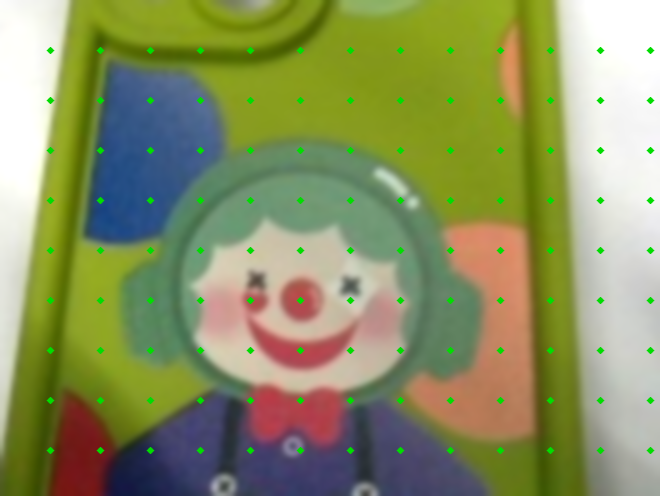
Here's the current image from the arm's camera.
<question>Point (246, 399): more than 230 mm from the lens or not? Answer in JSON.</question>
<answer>{"result": false}</answer>
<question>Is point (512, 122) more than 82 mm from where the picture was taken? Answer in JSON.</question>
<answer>{"result": true}</answer>
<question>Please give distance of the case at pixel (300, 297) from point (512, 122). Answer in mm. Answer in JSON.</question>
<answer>{"result_mm": 41}</answer>
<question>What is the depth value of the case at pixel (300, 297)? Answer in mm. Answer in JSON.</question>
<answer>{"result_mm": 110}</answer>
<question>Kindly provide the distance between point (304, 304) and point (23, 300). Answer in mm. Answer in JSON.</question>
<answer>{"result_mm": 45}</answer>
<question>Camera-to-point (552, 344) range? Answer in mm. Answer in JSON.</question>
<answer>{"result_mm": 108}</answer>
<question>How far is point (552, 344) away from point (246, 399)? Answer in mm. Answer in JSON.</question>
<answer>{"result_mm": 41}</answer>
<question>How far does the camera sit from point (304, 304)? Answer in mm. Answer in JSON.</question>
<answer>{"result_mm": 109}</answer>
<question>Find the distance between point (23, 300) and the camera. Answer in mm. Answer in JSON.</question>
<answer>{"result_mm": 119}</answer>
